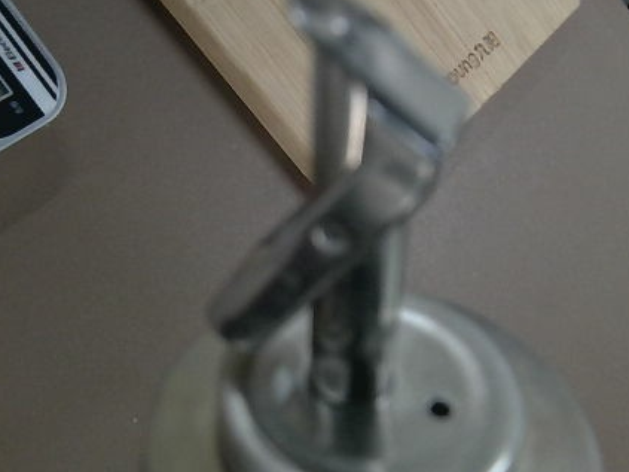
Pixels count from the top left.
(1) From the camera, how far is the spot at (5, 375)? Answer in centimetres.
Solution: About 27.5 cm.
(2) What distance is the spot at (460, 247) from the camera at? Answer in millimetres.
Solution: 398 mm or so.
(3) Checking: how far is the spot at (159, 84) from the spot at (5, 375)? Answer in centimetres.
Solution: About 15.3 cm, straight-line.
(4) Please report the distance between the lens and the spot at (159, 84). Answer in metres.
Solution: Around 0.333 m.
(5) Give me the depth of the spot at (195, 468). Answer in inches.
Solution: The depth is 5.3 in.
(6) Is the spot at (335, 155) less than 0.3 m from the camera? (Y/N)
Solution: Y.
